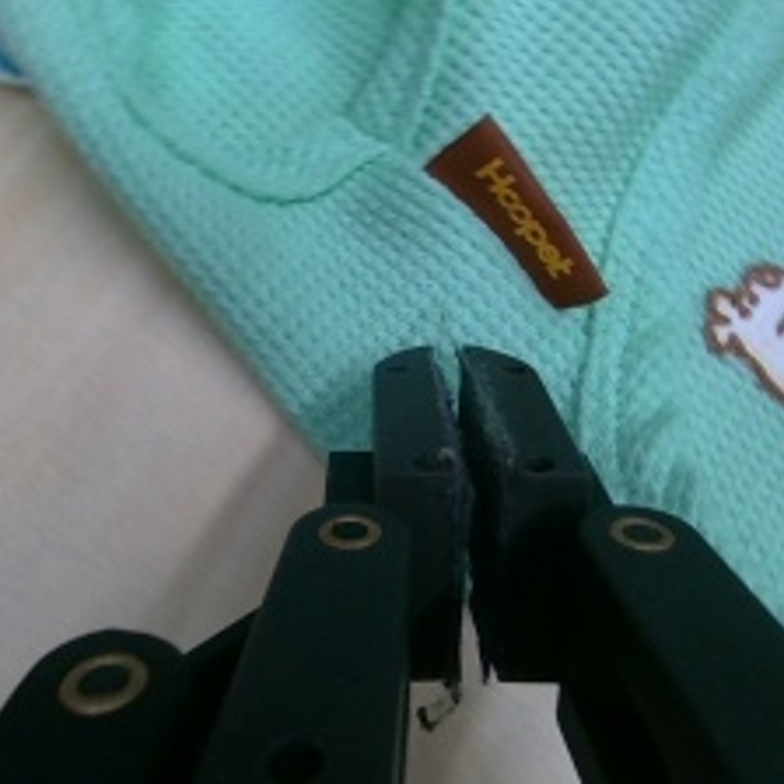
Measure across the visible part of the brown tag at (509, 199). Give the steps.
Physical size ≈ 2.8 cm
Edge pixels: (457, 143), (600, 296)
Size in pixels = sqrt((600 - 457)^2 + (296 - 143)^2) = 209 px
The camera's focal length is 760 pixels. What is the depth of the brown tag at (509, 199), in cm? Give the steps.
Depth = focal length * physical size / size in pixels = 760 * 2.8 / 209 = 10.2 cm
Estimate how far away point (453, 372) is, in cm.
9.7
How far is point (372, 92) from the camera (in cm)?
11.1
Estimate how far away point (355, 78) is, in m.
0.116
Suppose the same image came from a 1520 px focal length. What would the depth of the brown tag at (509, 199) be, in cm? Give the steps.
Depth = focal length * physical size / size in pixels = 1520 * 2.8 / 209 = 20.4 cm
